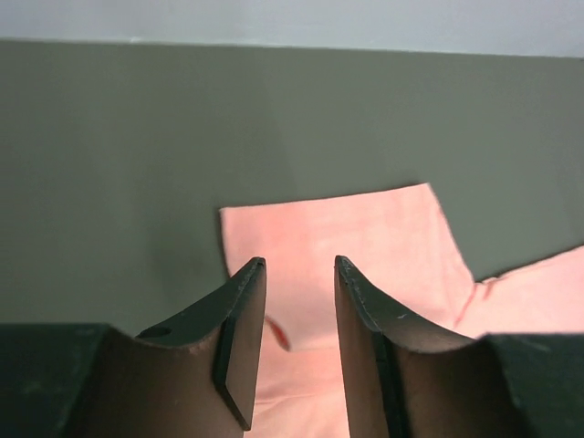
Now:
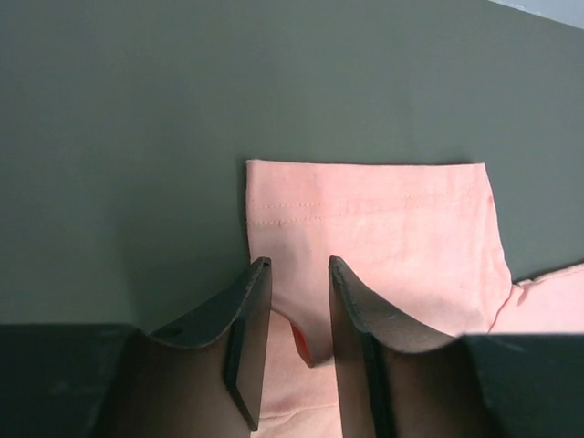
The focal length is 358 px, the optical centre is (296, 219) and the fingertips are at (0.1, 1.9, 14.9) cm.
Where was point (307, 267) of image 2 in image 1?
[279, 283]
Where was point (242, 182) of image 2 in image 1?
[218, 227]
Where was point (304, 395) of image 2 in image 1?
[287, 384]
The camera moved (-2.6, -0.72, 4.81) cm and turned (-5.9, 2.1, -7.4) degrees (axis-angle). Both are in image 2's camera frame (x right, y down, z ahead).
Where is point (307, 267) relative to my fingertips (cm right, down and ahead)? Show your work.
Same point in image 1: (279, 283)
Lens distortion: small
With the camera's turn undone = (279, 283) rotated by (5.9, -2.1, 7.4) degrees = (260, 242)
Disparity in x = 260 − 307 = -47 px
Pixels from centre = 260 − 296 = -36 px
Depth = (focal length × move right − pixels from centre × move ahead) ÷ disparity = (358 × (-2.6) − (-36) × 4.81) ÷ (-47) = (-930.8 − (-173.16)) ÷ (-47) = -757.64 ÷ (-47) = 16.1 cm
Right of the camera = (x − centre x) × depth ÷ focal length = (307 − 296) × 16.1 ÷ 358 = 0.5 cm
Down from the camera = (y − centre y) × depth ÷ focal length = (267 − 219) × 16.1 ÷ 358 = 2.2 cm
Offset = (right, down, depth) − fingertips = (0.5, 2.2, 16.1) − (0.1, 1.9, 14.9) = (0.4, 0.3, 1.2) cm
Between the fingers? maybe
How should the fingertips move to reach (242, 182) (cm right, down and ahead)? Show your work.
Same point in image 1: (218, 227)
Lens distortion: small
With the camera's turn undone = (218, 227) rotated by (5.9, -2.1, 7.4) degrees = (206, 179)
Disparity in x = 206 − 242 = -36 px
Pixels from centre = 206 − 296 = -90 px
Depth = (focal length × move right − pixels from centre × move ahead) ÷ disparity = (358 × (-2.6) − (-90) × 4.81) ÷ (-36) = (-930.8 − (-432.9)) ÷ (-36) = -497.9 ÷ (-36) = 13.8 cm
Right of the camera = (x − centre x) × depth ÷ focal length = (242 − 296) × 13.8 ÷ 358 = -2.1 cm
Down from the camera = (y − centre y) × depth ÷ focal length = (182 − 219) × 13.8 ÷ 358 = -1.4 cm
Offset = (right, down, depth) − fingertips = (-2.1, -1.4, 13.8) − (0.1, 1.9, 14.9) = (-2.2, -3.3, -1.1) cm
Between the fingers? no
